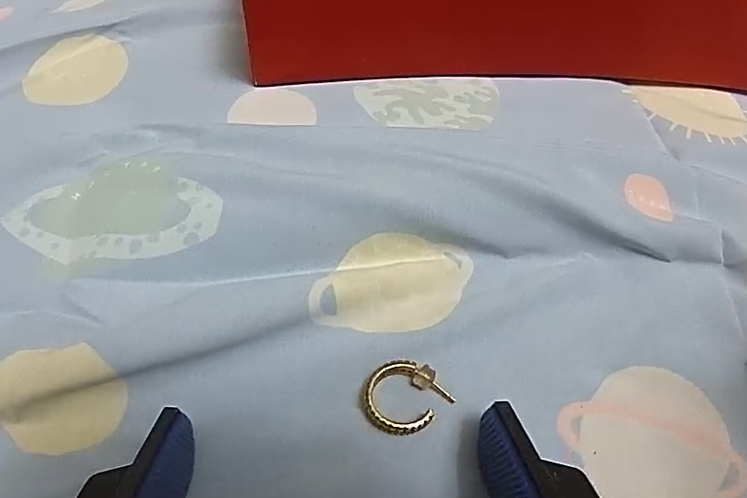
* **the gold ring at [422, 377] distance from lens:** 131 millimetres
